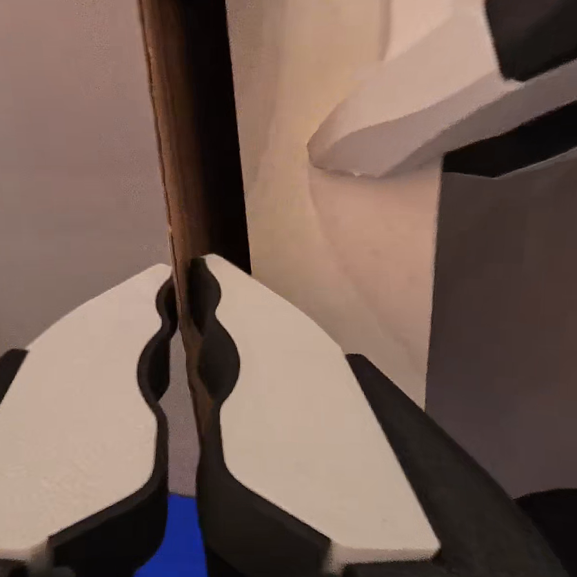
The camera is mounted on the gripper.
For the spot at pixel (465, 399) versus the spot at pixel (258, 390), closer to the camera is the spot at pixel (258, 390).
The camera is separated from the spot at pixel (349, 140) by 12 centimetres.
A string stretched from the spot at pixel (465, 399) to the spot at pixel (32, 181) would measure 26 centimetres.
Measured from the camera, the spot at pixel (32, 181) is 26 centimetres away.
Seen from the camera, the spot at pixel (300, 295) lies further off than the spot at pixel (86, 321) by about 6 centimetres.
